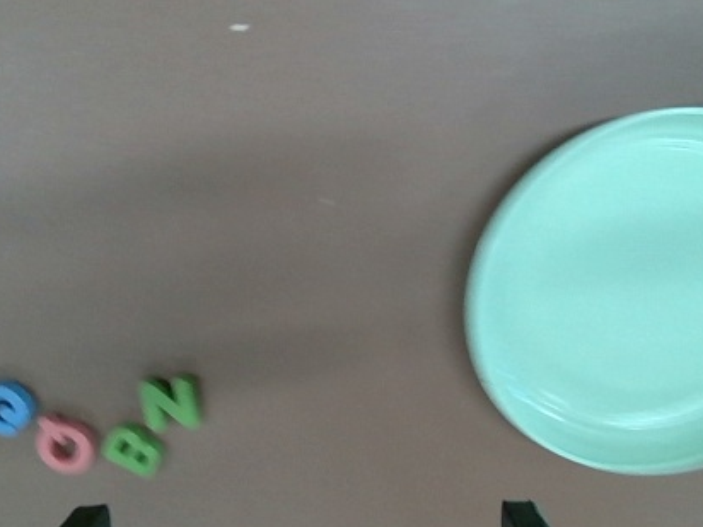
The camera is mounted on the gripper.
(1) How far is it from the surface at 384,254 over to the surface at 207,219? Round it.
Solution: 10 cm.
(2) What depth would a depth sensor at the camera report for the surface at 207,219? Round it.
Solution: 36 cm.
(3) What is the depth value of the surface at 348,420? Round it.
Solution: 39 cm.
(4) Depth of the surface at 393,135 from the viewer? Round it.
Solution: 34 cm.
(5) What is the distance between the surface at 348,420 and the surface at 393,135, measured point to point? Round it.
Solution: 17 cm.
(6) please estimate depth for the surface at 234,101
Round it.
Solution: 34 cm.
